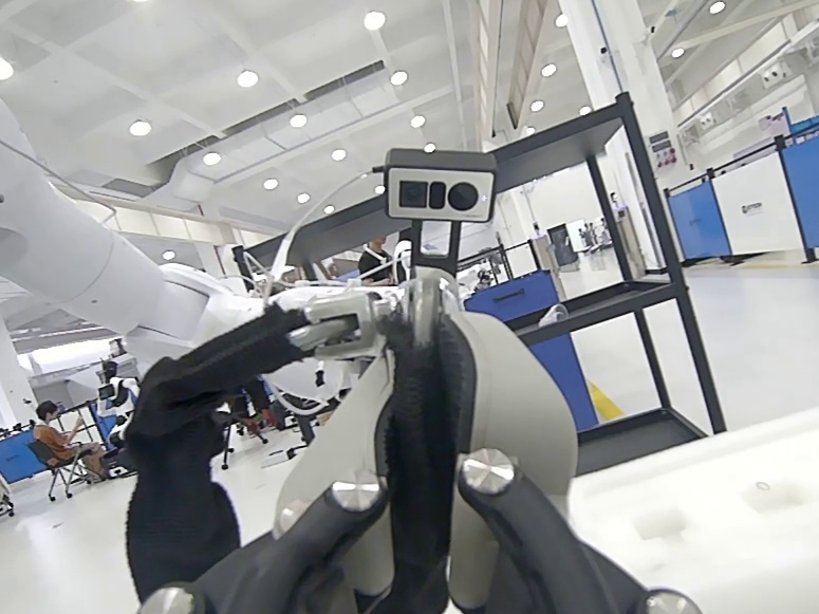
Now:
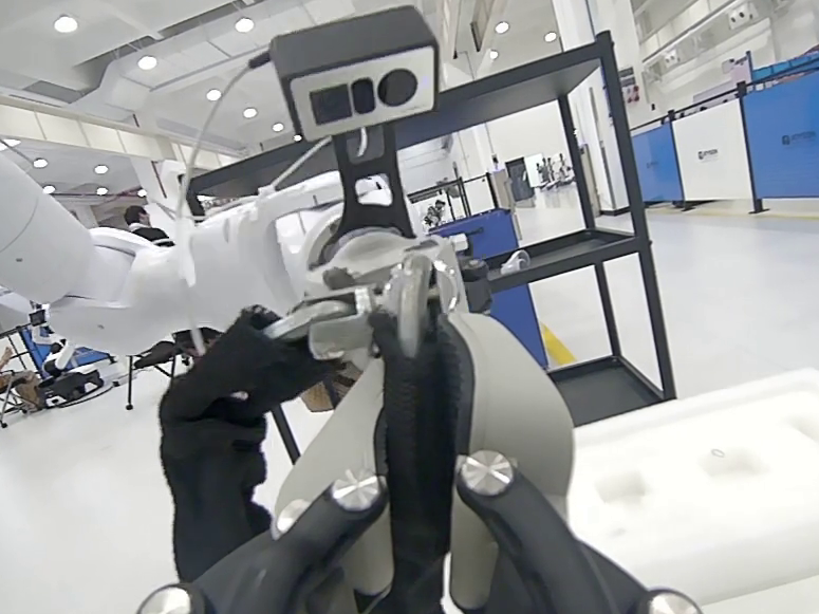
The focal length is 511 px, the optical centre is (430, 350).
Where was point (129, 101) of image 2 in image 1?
[195, 194]
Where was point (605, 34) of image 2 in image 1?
[624, 95]
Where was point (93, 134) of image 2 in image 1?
[162, 224]
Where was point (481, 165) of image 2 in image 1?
[523, 233]
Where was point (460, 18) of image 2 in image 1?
[496, 100]
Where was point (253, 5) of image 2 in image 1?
[305, 103]
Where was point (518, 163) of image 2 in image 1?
[560, 229]
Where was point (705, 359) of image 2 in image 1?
[759, 410]
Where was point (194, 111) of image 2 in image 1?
[253, 199]
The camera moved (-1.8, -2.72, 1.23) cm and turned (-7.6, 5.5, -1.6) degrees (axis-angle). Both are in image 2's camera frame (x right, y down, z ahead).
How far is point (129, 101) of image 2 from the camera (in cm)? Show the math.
Same point in image 1: (195, 194)
Lens distortion: small
Without the rotation = (195, 194) rotated by (7.6, -5.5, 1.6) degrees = (124, 97)
Parallax in x = 124 − 129 = -5 px, too small to triangulate
Depth ≈ 577.0 cm
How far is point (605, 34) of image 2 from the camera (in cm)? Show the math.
Same point in image 1: (624, 95)
Lens distortion: too large to triangulate
Depth ≈ 79.6 cm
